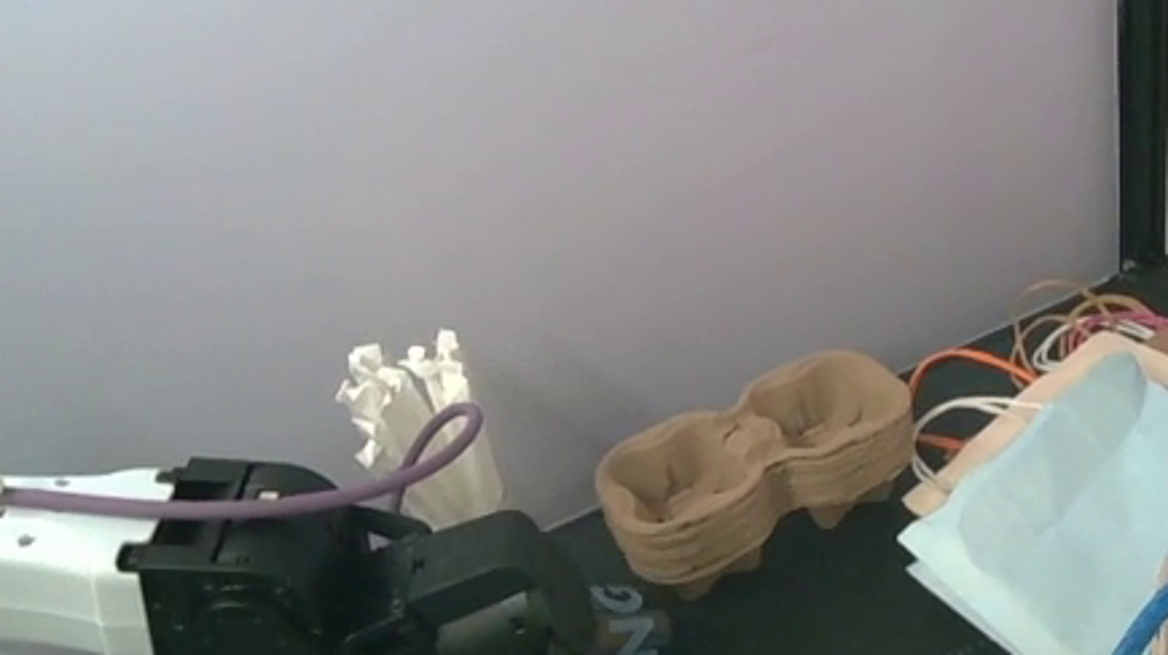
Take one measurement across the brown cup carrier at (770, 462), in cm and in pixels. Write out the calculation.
Real size: about 21.5 cm
Edge pixels: (616, 540), (909, 394)
Size in pixels = sqrt((909 - 616)^2 + (540 - 394)^2) = 327 px
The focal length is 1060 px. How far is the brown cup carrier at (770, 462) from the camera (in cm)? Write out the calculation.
Depth = focal length * real size / size in pixels = 1060 * 21.5 / 327 = 69.7 cm
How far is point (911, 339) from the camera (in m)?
0.930
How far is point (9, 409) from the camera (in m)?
0.674
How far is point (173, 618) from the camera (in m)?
0.384
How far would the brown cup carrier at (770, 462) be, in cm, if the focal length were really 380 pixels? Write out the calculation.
Depth = focal length * real size / size in pixels = 380 * 21.5 / 327 = 25.0 cm
